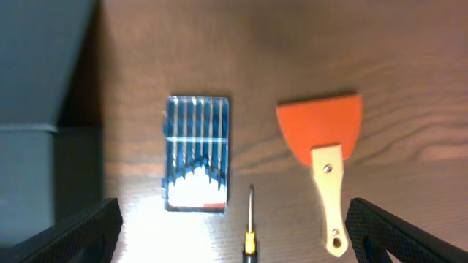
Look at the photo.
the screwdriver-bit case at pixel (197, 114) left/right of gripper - left
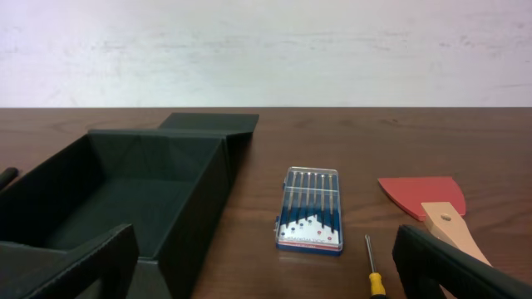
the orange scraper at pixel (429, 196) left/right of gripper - right
